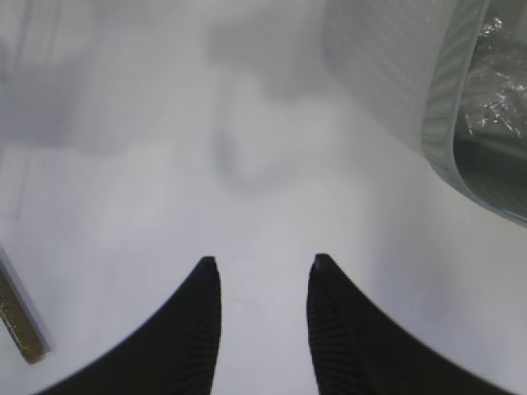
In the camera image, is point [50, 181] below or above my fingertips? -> above
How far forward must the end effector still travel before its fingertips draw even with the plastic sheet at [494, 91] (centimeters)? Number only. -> 14.1
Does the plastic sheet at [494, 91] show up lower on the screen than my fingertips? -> no
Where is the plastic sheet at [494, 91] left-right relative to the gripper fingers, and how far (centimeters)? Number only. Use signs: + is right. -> 14.2
